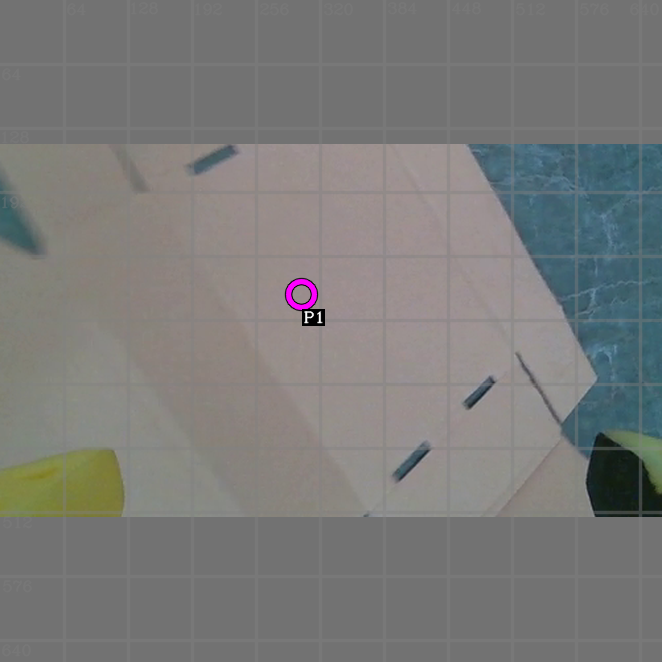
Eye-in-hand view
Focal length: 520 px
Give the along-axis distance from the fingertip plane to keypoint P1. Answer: Roughly 11.0 cm
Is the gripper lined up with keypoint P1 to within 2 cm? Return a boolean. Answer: False
